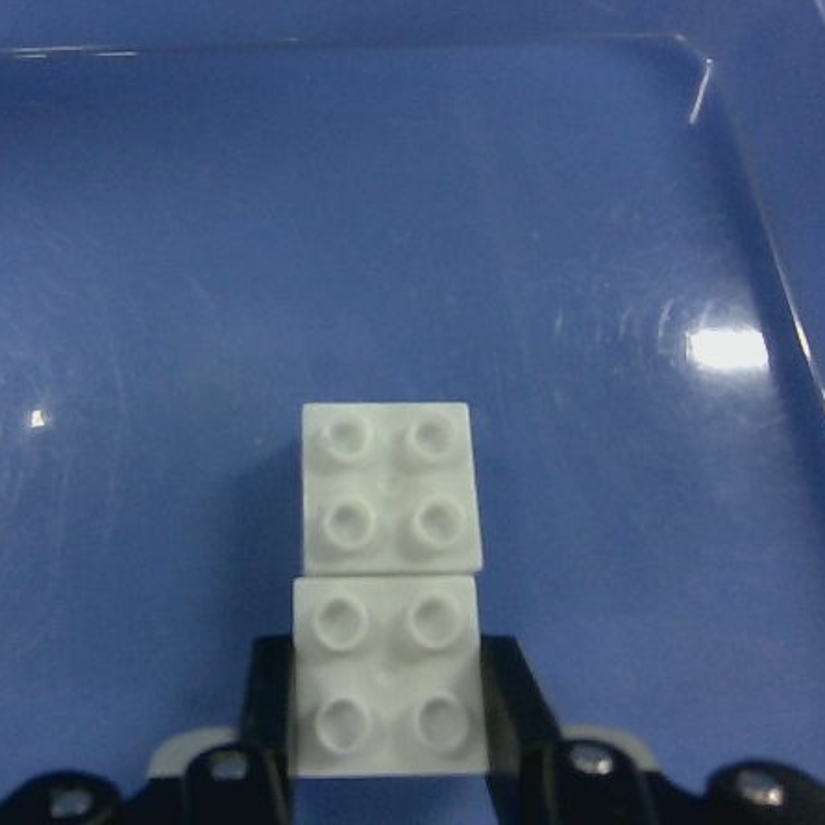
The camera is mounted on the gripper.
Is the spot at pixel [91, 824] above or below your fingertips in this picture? The spot at pixel [91, 824] appears below the fingertips in the picture.
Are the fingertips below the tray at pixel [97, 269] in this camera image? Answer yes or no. Yes.
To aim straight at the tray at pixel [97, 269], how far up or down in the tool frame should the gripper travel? About 0.079 m up.
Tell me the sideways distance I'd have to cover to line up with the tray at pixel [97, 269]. Maybe 0.063 m to the left.
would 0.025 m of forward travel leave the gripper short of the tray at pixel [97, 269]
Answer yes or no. Yes
